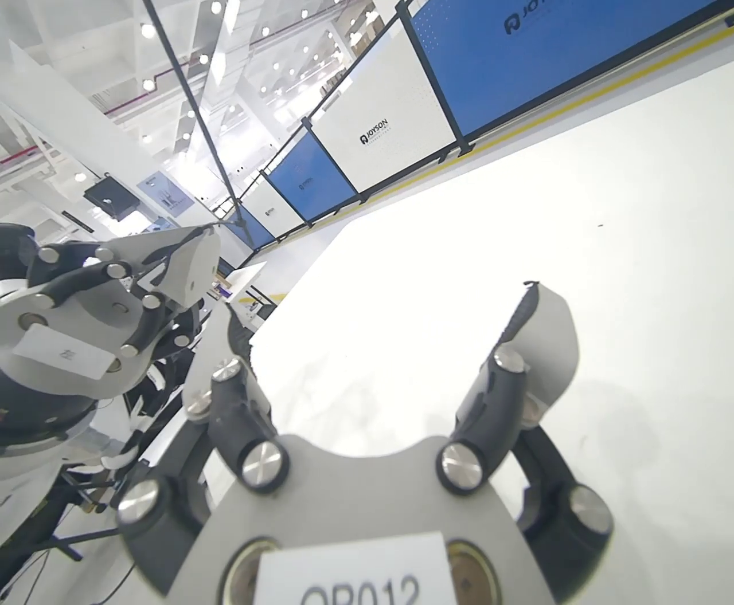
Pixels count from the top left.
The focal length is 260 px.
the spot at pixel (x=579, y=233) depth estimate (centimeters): 23
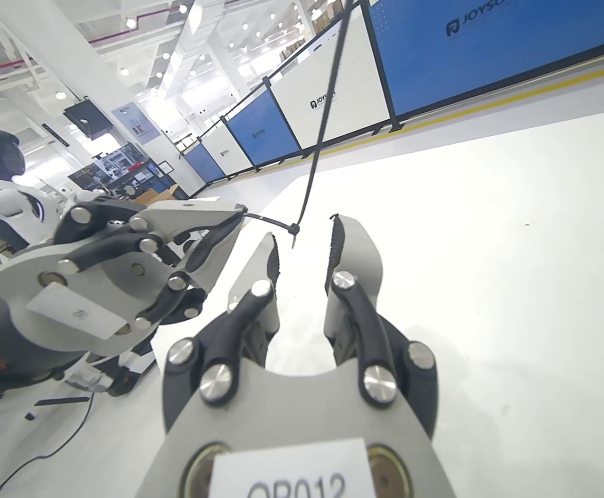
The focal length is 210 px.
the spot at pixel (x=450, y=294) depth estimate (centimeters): 21
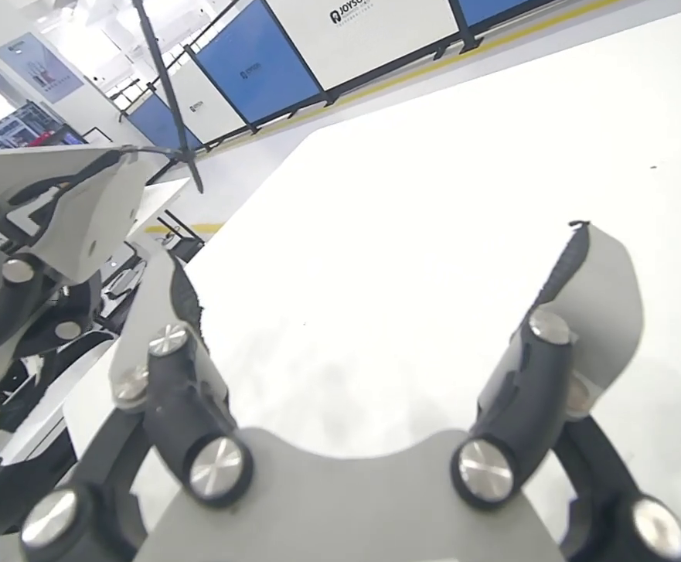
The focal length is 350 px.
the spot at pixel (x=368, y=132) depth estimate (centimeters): 49
